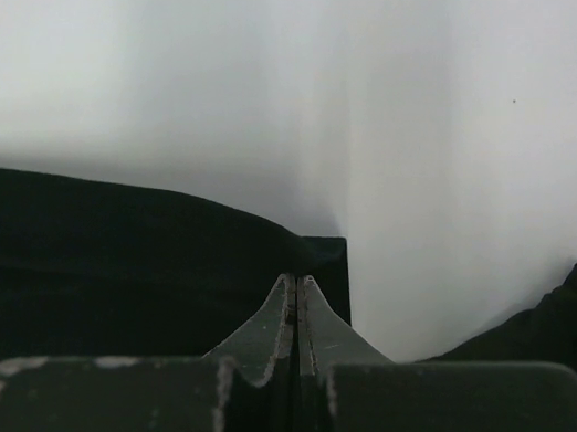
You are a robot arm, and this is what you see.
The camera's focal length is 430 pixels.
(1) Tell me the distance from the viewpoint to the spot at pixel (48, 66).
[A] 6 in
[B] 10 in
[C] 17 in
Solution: [B] 10 in
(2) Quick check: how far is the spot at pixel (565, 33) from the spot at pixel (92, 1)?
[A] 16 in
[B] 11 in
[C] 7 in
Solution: [B] 11 in
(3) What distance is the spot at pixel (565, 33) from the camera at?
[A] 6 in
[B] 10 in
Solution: [B] 10 in
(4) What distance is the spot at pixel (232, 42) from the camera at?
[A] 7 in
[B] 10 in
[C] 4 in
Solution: [B] 10 in
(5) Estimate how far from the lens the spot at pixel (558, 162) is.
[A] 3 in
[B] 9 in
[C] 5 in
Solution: [B] 9 in
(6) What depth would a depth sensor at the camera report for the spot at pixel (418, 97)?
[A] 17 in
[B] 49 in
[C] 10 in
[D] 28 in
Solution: [C] 10 in
